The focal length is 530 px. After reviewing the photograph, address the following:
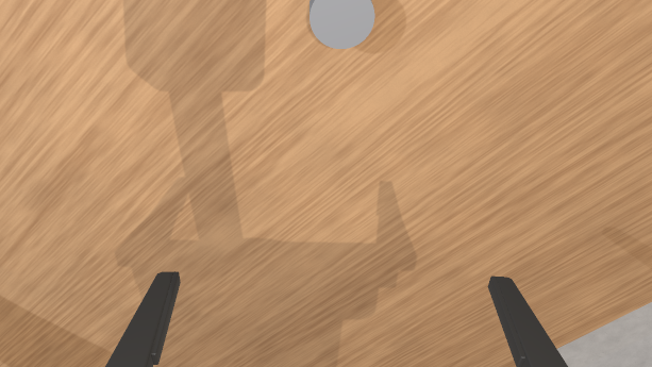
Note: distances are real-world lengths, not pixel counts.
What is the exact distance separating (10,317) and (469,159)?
16.83 inches

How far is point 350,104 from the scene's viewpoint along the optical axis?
1.203ft

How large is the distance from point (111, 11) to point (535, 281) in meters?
0.400

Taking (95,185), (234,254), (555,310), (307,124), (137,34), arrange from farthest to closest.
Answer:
(555,310), (234,254), (95,185), (307,124), (137,34)

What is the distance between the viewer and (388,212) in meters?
0.424

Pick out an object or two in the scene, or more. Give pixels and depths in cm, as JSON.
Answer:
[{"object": "cylinder", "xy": [341, 17], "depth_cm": 30.8}]

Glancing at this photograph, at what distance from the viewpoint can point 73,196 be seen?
0.406 m

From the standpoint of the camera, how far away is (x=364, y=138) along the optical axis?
0.383 m

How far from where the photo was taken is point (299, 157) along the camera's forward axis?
15.40 inches

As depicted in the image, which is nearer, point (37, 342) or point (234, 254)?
point (234, 254)

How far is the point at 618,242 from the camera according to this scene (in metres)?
0.450

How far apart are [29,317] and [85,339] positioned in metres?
0.054

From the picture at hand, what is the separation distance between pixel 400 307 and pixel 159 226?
0.227 metres

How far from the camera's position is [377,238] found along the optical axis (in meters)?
0.440

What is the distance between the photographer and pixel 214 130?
37.6cm

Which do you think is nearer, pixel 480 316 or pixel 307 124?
pixel 307 124

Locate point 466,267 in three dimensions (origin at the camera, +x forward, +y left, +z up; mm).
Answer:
(463, -121, -73)

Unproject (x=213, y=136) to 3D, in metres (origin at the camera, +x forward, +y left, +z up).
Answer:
(0.379, 0.080, 0.033)
